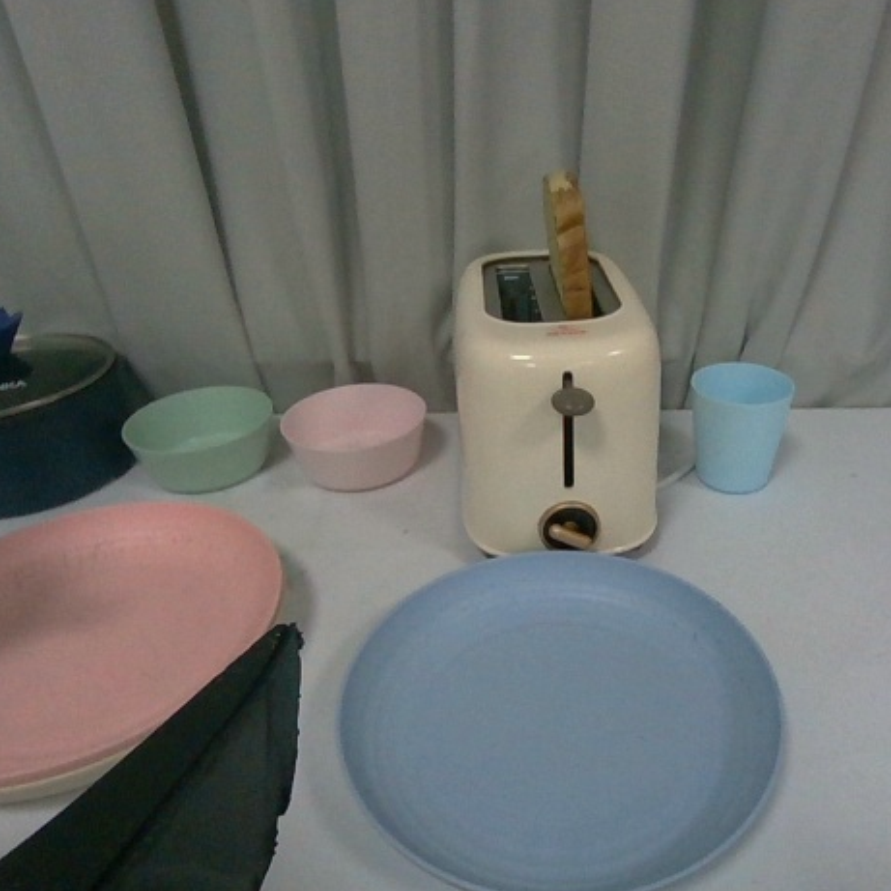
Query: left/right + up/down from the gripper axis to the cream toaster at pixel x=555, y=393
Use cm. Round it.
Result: 1 to the right, then 12 down
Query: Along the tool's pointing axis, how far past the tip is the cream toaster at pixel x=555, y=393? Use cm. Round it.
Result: 33
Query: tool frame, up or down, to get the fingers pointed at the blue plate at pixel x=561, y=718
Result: down
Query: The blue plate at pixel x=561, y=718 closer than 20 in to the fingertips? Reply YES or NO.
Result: YES
